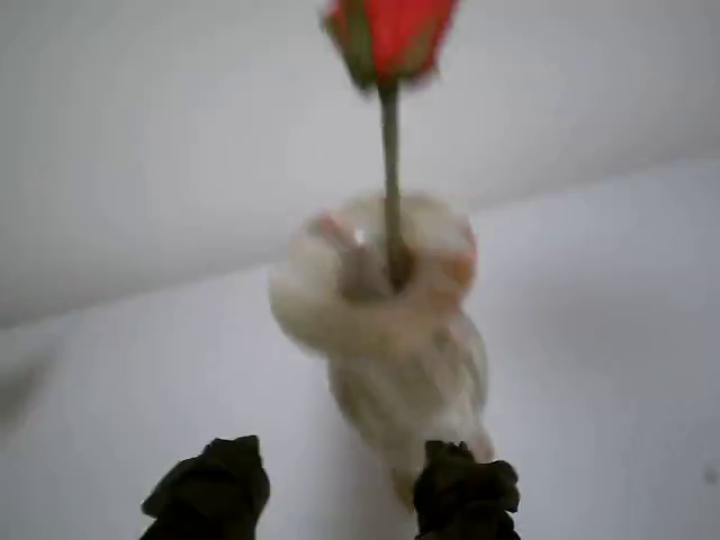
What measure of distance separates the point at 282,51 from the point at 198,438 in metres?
0.40

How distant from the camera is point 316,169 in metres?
0.49

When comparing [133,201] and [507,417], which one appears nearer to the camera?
[507,417]

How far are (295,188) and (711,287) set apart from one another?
426 mm

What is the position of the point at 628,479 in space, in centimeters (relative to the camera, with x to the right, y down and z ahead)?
(18.4, 11.3, 23.8)

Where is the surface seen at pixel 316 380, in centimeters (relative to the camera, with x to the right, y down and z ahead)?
(-1.1, 8.2, 37.2)

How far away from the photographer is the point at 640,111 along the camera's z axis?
457 mm

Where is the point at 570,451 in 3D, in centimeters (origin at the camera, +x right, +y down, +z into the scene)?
(15.9, 10.2, 25.7)

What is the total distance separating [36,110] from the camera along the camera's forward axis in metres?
0.42

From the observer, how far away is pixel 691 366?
0.27 meters

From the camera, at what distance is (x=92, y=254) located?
555mm

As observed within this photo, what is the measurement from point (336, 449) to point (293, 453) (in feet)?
0.12

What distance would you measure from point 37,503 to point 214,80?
1.546 ft

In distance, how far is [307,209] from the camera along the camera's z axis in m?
0.53

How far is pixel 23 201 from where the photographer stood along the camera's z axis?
49.4 centimetres

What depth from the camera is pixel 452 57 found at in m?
0.42

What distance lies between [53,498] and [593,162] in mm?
716

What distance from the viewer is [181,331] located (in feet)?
1.66

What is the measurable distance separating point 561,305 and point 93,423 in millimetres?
498

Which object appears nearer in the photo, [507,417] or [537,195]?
[507,417]

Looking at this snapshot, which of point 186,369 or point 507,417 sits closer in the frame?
point 507,417
